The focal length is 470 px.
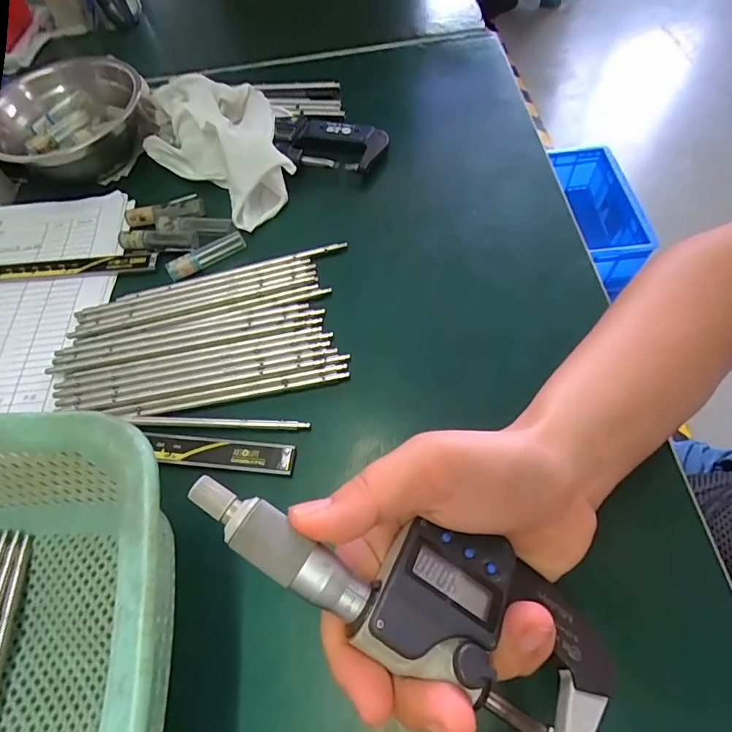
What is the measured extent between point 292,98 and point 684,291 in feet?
1.102

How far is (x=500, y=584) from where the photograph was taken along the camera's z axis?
0.544 ft

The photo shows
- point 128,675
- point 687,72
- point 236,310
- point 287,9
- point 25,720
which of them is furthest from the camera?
point 687,72

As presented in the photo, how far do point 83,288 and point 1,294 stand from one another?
0.191ft

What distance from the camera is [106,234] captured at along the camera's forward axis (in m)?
0.348

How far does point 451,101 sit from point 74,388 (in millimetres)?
372

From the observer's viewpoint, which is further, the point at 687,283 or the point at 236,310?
the point at 236,310

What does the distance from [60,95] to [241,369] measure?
287 mm

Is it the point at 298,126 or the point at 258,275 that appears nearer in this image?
the point at 258,275

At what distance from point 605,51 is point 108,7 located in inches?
68.80

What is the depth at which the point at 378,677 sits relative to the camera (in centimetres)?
14.7

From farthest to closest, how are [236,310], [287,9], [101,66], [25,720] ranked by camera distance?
[287,9], [101,66], [236,310], [25,720]

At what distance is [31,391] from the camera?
29.1cm

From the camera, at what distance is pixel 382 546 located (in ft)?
0.580

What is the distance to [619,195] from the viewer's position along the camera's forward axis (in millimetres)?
971

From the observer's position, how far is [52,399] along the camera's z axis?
0.283m

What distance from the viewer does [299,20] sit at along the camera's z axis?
2.340 feet

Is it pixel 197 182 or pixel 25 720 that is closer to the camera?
pixel 25 720

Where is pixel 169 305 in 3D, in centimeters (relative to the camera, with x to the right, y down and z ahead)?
(-13.1, -4.1, 31.3)

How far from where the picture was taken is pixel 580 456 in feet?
0.586

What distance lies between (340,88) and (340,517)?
38.5 centimetres

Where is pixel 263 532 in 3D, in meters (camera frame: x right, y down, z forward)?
(-0.034, 0.055, 0.155)

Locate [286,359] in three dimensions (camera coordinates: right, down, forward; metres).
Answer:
(-0.047, -0.004, 0.281)
